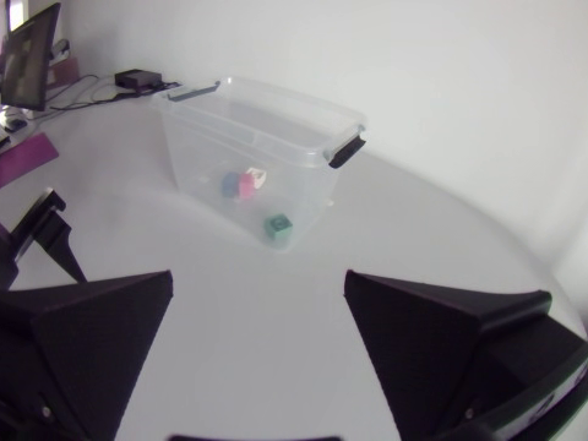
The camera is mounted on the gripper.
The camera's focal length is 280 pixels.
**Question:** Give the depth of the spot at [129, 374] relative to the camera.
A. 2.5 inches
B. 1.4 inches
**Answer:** A.

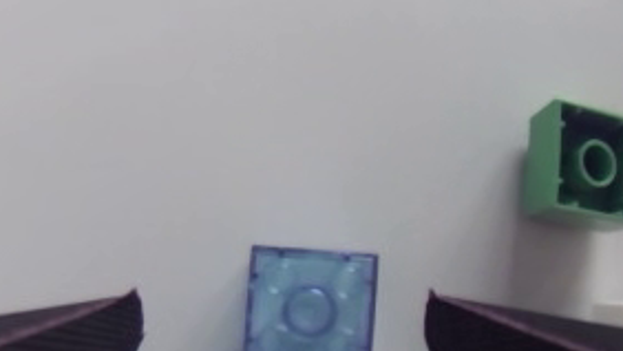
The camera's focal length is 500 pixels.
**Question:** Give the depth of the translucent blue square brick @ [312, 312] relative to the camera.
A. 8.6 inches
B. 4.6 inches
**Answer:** B.

